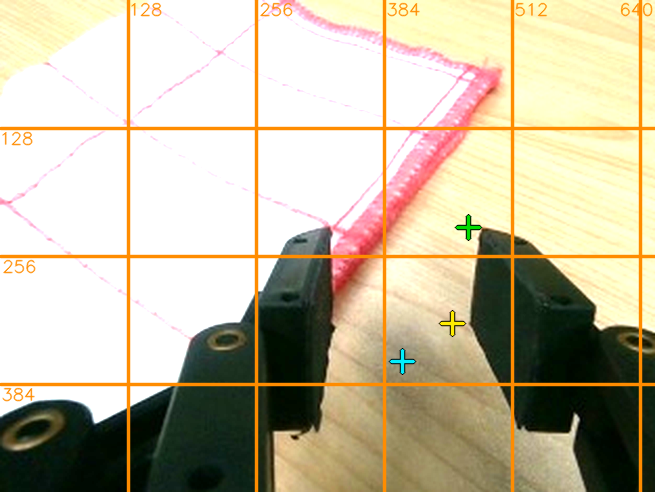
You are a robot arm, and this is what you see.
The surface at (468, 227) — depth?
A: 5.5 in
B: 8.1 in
A
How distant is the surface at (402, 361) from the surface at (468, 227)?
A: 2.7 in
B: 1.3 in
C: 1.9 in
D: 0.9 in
C
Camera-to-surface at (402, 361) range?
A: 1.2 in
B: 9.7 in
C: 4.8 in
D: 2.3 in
C
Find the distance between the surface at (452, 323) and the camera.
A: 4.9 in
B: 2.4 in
A
